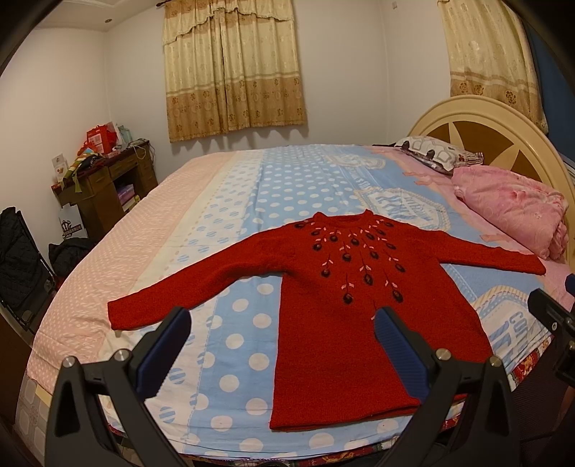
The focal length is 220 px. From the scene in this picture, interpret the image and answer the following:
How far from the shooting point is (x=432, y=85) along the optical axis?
1.070m

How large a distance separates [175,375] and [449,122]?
1.907 metres

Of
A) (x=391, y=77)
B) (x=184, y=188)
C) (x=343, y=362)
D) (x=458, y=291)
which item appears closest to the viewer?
(x=343, y=362)

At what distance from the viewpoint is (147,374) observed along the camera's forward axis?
0.062 meters

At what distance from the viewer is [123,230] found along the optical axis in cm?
64.4

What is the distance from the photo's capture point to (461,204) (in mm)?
640

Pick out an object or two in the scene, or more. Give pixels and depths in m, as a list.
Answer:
- bed sheet (217, 229): 0.612 m
- cluttered wooden desk (104, 180): 1.404 m
- small red knitted sweater (323, 323): 0.335 m

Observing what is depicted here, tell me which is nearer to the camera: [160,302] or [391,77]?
[160,302]

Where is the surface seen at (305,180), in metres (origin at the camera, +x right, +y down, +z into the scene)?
(0.099, -0.264, 0.869)

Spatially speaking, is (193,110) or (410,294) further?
(193,110)

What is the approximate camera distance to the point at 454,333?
0.843 ft

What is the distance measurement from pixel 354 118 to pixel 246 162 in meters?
1.655

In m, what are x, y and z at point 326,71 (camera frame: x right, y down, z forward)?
(0.481, -1.828, 1.734)

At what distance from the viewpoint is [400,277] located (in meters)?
0.387

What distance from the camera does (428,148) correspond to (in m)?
1.025

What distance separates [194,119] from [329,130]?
1.485m

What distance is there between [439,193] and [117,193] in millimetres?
2498

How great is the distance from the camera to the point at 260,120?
2033 mm
